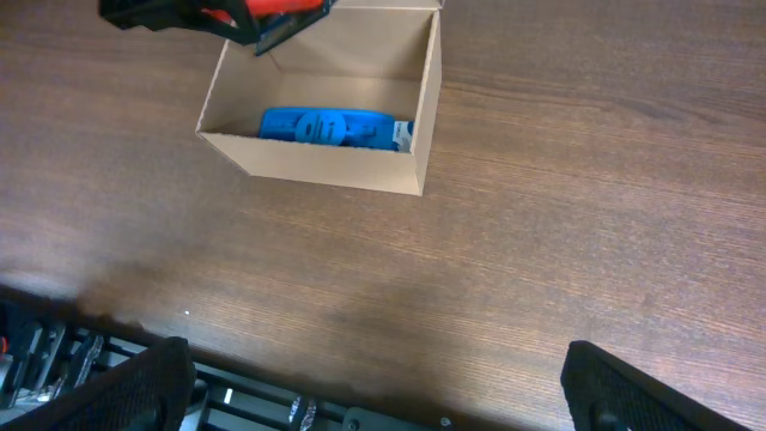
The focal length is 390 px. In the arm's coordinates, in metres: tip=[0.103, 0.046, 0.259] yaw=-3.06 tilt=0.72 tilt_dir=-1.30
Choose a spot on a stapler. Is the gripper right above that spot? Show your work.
Stapler: pixel (261, 23)
Going straight down, the gripper lands at: (428, 333)
Gap right in the image ≈ -0.112 m
Gap up in the image ≈ 0.223 m
Image right, in the arm's axes = (cos(yaw), sin(yaw)) = (cos(-3.06), sin(-3.06)) = (-0.997, -0.082)
Image up, in the arm's axes = (-sin(yaw), cos(yaw)) = (0.082, -0.997)
Move = gap right × image right + gap up × image up = -0.112 × (-0.997, -0.082) + 0.223 × (0.082, -0.997) = (0.130, -0.213) m
New position = tip + move = (0.103, 0.046) + (0.130, -0.213) = (0.233, -0.167) m
Length of the move = √(0.130² + (-0.213)²) = 0.250 m
Lined up (within 0.02 m)? 0.250 ≥ 0.02, so no
